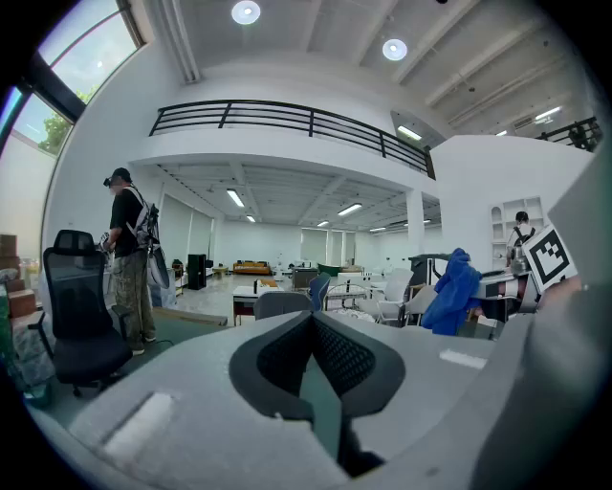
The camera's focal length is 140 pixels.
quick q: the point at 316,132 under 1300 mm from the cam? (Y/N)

N

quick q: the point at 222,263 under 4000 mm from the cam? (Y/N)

N

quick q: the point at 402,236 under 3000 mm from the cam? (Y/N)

N

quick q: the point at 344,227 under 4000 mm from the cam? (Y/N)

N

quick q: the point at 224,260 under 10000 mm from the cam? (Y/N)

Y

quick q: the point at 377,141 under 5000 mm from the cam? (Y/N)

Y

